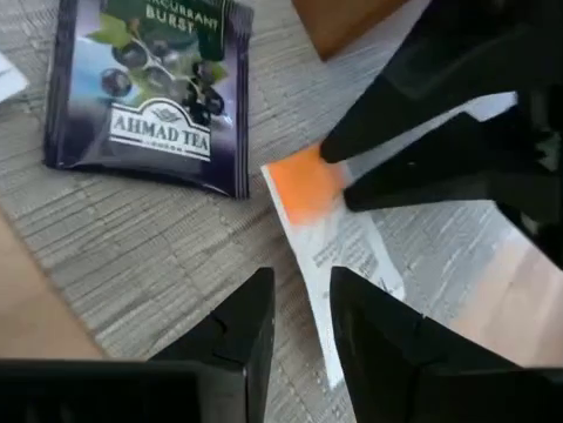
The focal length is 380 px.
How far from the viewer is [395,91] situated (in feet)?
0.426

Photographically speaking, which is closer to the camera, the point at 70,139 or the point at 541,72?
the point at 70,139

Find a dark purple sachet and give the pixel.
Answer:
(153, 94)

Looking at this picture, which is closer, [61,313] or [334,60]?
[61,313]

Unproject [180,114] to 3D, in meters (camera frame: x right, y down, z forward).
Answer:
(-0.034, -0.033, 0.126)

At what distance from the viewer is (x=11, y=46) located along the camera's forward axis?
0.329 ft

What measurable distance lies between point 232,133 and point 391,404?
0.104 meters

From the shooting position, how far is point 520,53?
12.1 cm

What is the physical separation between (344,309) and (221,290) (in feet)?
0.184

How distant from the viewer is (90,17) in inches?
4.47

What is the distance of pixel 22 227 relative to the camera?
95 mm

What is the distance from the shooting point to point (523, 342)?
0.266 metres

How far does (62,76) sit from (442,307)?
212 mm

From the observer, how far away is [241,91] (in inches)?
5.79

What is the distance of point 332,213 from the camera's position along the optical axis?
164mm

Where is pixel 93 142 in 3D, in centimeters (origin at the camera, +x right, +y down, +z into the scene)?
(-5.5, -2.0, 10.7)

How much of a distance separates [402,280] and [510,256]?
0.130 meters

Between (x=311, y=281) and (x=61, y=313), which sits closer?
(x=61, y=313)
